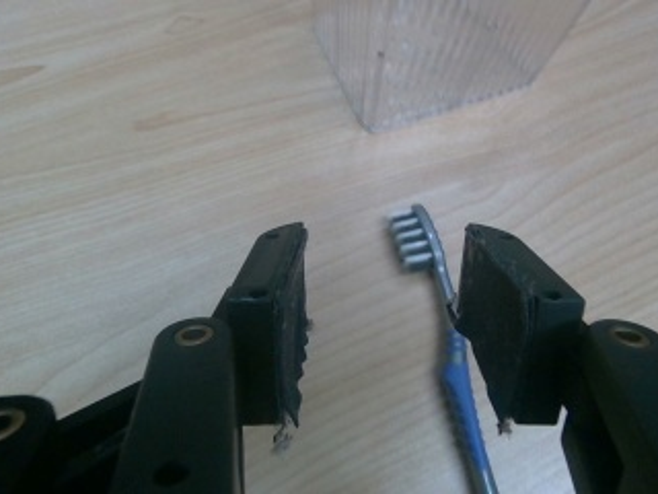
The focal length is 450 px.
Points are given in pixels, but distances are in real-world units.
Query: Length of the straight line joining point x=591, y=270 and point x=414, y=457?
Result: 11.3 cm
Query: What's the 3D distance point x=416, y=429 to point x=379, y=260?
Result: 6.9 cm
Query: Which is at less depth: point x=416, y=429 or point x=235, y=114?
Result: point x=416, y=429
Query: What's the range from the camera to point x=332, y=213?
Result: 20.2 cm
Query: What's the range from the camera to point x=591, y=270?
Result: 19.5 cm
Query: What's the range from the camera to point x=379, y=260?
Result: 19.3 cm
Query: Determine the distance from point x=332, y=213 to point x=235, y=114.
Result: 7.1 cm
